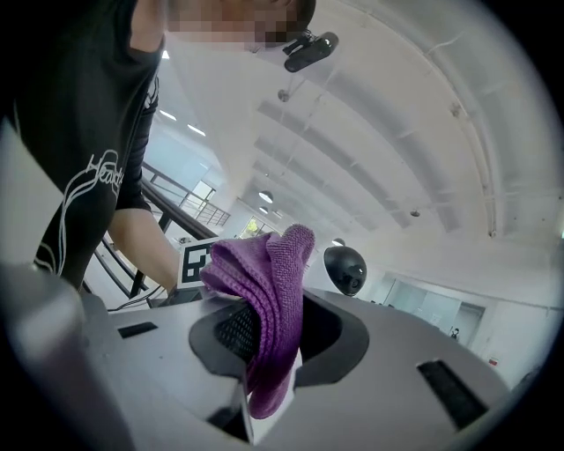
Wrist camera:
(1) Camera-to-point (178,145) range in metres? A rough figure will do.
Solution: The camera is 4.4 metres from point (178,145).
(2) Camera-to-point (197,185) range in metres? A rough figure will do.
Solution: The camera is 5.0 metres from point (197,185).
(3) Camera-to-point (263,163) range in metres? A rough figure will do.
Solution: The camera is 5.2 metres from point (263,163).
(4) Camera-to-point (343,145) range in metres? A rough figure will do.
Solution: The camera is 2.7 metres from point (343,145).
